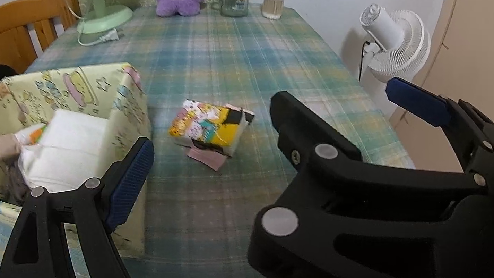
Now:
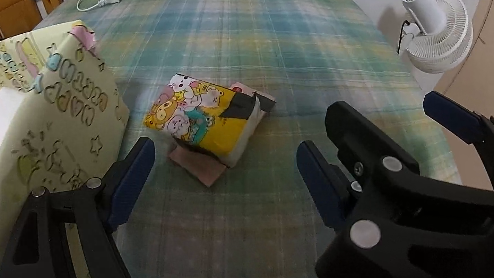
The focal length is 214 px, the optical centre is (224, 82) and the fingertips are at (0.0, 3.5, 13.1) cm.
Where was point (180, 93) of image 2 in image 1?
[192, 112]
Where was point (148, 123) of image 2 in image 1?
[172, 132]
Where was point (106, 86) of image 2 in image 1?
[143, 109]
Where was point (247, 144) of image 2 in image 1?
[238, 142]
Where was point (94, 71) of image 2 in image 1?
[138, 98]
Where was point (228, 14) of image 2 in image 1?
[214, 52]
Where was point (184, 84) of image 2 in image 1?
[194, 106]
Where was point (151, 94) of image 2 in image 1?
[165, 115]
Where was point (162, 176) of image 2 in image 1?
[183, 168]
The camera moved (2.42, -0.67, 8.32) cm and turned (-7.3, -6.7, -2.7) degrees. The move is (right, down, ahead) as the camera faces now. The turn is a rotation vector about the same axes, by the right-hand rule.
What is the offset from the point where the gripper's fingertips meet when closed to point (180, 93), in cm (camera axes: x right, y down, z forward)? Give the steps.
In image 1: (192, 112)
Lens distortion: small
With the camera's turn undone = (192, 112) rotated by (7.3, 6.7, 2.7) degrees = (217, 83)
Shift in x = 217 - 180 = 37 px
Pixels from centre = 217 - 224 = -7 px
Depth = (focal length * move right - pixels from centre * move ahead) / shift = (214 * 2.42 - (-7) * 8.32) / 37 = (517.88 - (-58.24)) / 37 = 576.12 / 37 = 15.6 cm
Right of the camera = (x - centre x) * depth / focal length = (180 - 224) * 15.6 / 214 = -3.2 cm
Down from the camera = (y - centre y) * depth / focal length = (93 - 82) * 15.6 / 214 = 0.8 cm
From the fingertips = (right, down, depth) - fingertips = (-3.2, 0.8, 15.6) - (0.0, 3.5, 13.1) = (-3.2, -2.7, 2.5) cm
Would closing now pinch that exact spot? no
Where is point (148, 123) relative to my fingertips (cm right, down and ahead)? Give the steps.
In image 1: (172, 132)
Lens distortion: small
With the camera's turn undone = (172, 132) rotated by (7.3, 6.7, 2.7) degrees = (197, 101)
Shift in x = 197 - 148 = 49 px
Pixels from centre = 197 - 224 = -27 px
Depth = (focal length * move right - pixels from centre * move ahead) / shift = (214 * 2.42 - (-27) * 8.32) / 49 = (517.88 - (-224.64)) / 49 = 742.52 / 49 = 15.2 cm
Right of the camera: about -5.7 cm
Down from the camera: about 3.0 cm
From the fingertips = (right, down, depth) - fingertips = (-5.7, 3.0, 15.2) - (0.0, 3.5, 13.1) = (-5.7, -0.5, 2.1) cm
Would closing now pinch that exact spot? no
